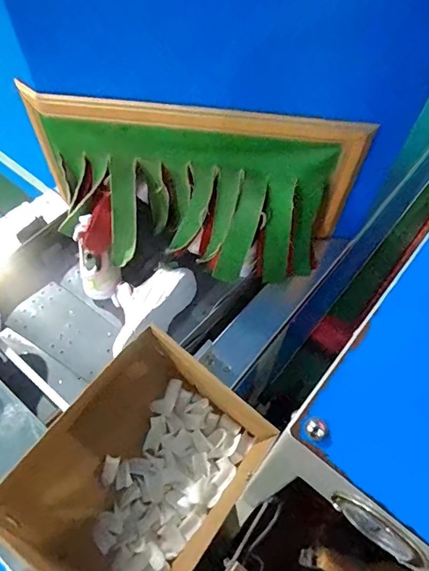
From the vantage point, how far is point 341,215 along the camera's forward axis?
0.844 metres

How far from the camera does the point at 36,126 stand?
77.5cm

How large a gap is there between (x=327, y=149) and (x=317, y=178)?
0.056 metres

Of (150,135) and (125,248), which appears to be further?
(125,248)

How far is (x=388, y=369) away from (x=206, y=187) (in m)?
0.626

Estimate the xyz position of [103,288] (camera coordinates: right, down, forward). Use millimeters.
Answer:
(-218, 7, 843)

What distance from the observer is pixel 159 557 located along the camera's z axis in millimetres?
597

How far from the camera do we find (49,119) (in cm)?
73.8

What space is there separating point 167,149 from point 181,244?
7.62 inches

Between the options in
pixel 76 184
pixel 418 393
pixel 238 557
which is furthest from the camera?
pixel 76 184

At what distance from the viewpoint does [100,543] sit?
61.0 centimetres

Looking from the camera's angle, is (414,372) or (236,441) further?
(236,441)

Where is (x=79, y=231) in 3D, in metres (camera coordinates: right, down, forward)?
(-0.257, -0.102, 0.815)

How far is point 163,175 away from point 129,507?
56.6 cm

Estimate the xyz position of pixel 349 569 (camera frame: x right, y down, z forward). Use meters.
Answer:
(0.131, 0.275, 0.414)

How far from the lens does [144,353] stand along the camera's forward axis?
704mm

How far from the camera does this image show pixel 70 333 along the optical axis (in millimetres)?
850

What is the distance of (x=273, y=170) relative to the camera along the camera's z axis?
75.4 centimetres

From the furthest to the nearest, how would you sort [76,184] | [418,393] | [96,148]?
[76,184]
[96,148]
[418,393]

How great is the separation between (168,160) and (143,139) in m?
0.060

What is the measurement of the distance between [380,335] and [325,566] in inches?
12.28

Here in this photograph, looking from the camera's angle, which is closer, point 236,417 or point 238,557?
point 238,557

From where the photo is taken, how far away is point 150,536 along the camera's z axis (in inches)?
24.14
